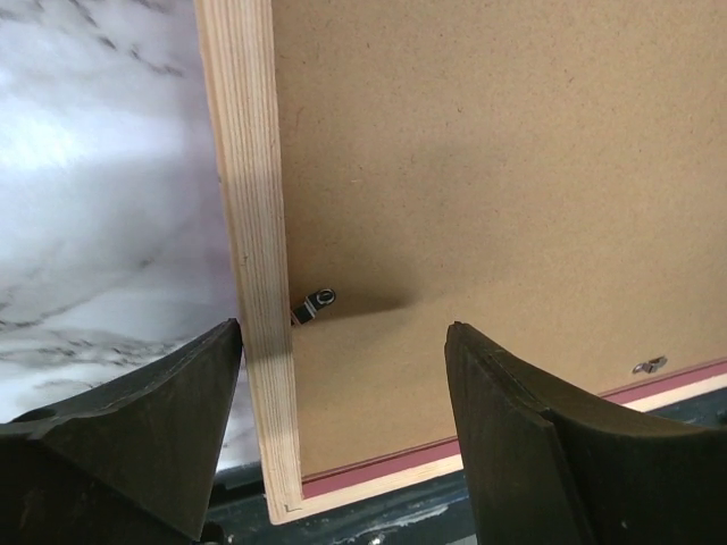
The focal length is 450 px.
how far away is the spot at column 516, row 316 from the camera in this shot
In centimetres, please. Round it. 19 centimetres
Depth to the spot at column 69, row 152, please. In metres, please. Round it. 0.11 metres
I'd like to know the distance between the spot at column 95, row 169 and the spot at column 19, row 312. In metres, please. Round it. 0.05 metres
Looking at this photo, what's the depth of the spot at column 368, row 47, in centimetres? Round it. 12 centimetres
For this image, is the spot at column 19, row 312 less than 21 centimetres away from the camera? yes
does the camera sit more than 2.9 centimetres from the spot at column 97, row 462 yes
